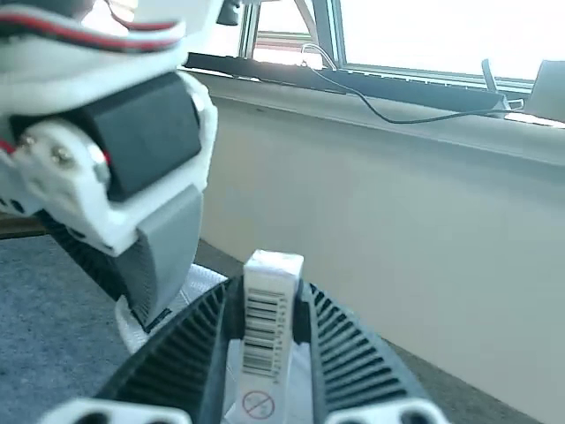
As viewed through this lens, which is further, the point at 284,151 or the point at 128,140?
the point at 284,151

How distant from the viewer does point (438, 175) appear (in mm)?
415

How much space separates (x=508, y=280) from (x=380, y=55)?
571mm

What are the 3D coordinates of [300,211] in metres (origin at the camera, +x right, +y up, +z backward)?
(0.010, 0.001, -0.534)

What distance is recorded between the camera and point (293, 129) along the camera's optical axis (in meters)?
0.516

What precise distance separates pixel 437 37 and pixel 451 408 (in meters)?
0.625

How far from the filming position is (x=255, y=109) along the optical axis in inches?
21.51

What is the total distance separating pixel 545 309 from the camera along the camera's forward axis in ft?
1.236

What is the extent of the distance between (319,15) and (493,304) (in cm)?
67.3

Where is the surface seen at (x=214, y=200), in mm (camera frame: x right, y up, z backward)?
(-126, 20, -636)

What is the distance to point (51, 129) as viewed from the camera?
85 mm

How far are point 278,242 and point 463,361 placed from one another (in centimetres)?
27.2

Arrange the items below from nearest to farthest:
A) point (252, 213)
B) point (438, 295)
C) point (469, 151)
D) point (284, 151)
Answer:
point (469, 151), point (438, 295), point (284, 151), point (252, 213)

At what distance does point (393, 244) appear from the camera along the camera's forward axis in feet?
1.507

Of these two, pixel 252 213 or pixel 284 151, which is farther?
pixel 252 213

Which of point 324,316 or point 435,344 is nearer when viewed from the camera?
point 324,316

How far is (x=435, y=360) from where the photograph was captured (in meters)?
0.448

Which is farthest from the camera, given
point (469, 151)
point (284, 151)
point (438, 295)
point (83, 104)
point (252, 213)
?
point (252, 213)

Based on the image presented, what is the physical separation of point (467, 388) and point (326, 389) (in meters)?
0.409

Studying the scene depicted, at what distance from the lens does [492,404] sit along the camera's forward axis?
0.403 meters

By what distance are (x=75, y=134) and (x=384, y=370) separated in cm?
8.5

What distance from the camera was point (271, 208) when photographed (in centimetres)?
56.4

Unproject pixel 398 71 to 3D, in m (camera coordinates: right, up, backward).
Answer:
(0.211, 0.280, -0.797)
